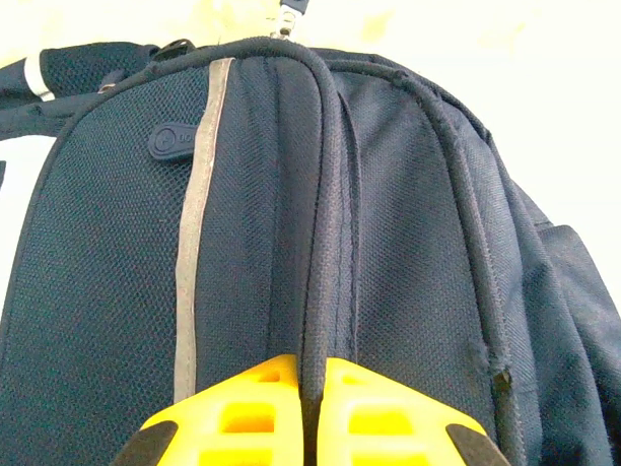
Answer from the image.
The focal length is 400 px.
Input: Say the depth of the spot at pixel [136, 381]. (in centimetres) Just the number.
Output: 12.4
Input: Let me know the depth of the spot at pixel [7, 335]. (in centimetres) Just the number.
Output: 14.1
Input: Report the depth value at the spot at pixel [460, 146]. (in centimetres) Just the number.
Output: 12.8
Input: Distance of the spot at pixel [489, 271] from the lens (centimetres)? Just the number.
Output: 11.3
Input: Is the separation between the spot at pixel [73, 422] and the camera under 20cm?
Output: Yes
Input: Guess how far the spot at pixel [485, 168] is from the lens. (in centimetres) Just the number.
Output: 14.2
